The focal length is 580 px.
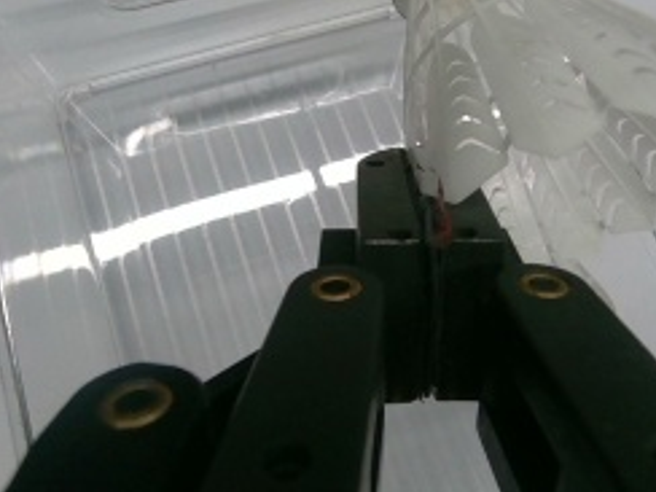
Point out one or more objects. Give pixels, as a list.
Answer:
- white shuttlecock (557, 84)

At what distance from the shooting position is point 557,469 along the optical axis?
0.205ft

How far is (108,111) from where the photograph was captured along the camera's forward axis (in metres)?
0.229

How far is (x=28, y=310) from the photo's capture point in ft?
0.683

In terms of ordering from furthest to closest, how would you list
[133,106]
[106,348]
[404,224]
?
[133,106], [106,348], [404,224]

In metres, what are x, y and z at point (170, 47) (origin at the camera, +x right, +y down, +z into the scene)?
(-0.063, -0.080, 0.237)

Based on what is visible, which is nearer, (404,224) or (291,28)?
(404,224)

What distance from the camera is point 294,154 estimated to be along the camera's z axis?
8.91 inches

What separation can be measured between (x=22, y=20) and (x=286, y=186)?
0.413 ft

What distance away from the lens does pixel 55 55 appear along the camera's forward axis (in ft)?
0.769

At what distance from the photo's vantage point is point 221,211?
0.219 m

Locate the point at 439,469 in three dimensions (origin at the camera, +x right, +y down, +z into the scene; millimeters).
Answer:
(38, 76, 197)

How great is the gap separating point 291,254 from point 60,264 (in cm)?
8.1

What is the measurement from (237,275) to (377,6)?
0.129 meters

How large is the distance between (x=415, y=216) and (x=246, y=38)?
0.171 metres

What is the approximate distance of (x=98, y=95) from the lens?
0.230m

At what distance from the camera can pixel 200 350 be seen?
20.6 cm

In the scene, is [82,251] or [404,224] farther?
[82,251]
